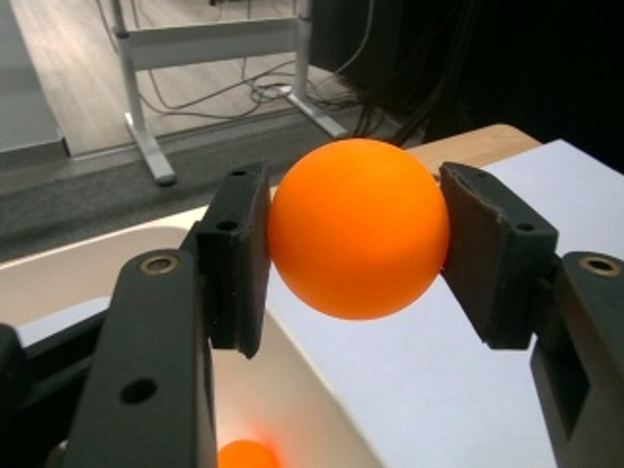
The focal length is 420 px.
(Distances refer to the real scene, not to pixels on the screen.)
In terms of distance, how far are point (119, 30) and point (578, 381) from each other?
5.939 ft

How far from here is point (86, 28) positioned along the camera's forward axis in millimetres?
2769

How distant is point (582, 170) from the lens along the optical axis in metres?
0.60

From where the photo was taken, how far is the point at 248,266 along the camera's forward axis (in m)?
0.08

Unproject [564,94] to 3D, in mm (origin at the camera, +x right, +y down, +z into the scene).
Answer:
(833, -460, 1357)

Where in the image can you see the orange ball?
[359, 229]

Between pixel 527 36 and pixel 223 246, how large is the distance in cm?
171.8

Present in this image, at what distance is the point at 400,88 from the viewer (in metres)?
1.95

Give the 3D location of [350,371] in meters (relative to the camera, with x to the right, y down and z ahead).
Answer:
(0.030, 0.107, 0.329)

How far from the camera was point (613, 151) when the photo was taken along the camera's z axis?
123.3 centimetres

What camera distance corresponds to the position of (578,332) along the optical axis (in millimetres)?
65

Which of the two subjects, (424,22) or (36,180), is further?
(424,22)

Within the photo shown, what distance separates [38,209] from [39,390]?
5.376 ft

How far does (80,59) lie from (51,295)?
267.1cm

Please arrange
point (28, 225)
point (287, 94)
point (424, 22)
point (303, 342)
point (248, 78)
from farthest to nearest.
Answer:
point (248, 78), point (287, 94), point (424, 22), point (28, 225), point (303, 342)

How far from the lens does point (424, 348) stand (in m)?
0.35

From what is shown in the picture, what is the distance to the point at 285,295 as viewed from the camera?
37.8 cm

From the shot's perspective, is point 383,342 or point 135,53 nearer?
point 383,342
